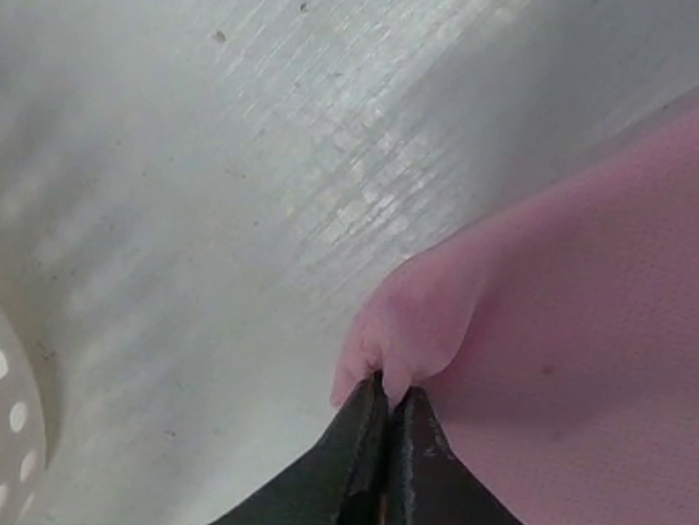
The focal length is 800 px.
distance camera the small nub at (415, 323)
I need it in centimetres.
14.5 centimetres
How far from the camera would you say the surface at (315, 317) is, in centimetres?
15.4 centimetres
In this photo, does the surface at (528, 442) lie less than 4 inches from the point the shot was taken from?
no
